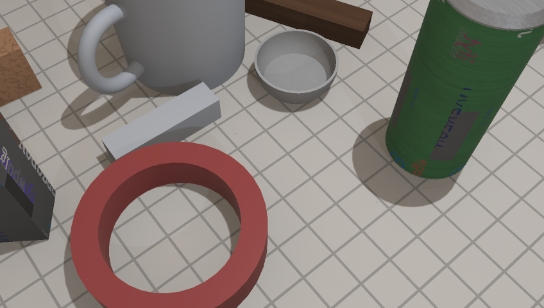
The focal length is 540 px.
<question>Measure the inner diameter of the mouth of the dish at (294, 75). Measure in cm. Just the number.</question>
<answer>5.2</answer>
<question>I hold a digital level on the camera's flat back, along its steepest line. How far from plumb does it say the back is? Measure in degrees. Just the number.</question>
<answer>58</answer>
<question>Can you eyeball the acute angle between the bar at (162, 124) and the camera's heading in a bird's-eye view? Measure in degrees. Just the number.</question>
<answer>52</answer>
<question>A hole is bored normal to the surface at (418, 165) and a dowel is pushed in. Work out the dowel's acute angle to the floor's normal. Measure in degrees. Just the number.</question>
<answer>90</answer>
